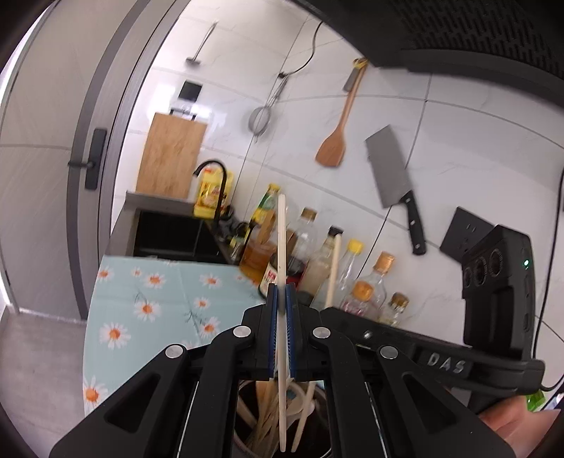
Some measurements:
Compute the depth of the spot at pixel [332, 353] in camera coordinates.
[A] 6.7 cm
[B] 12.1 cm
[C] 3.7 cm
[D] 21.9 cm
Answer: A
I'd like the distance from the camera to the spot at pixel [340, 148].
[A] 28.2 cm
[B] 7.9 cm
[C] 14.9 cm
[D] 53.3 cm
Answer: D
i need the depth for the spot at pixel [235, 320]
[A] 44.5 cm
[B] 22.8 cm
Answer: A
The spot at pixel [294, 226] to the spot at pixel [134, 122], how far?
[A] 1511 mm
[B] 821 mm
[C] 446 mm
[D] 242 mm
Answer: B
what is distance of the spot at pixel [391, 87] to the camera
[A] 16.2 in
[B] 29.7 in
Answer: A
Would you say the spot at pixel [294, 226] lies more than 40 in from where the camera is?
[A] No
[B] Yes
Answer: A
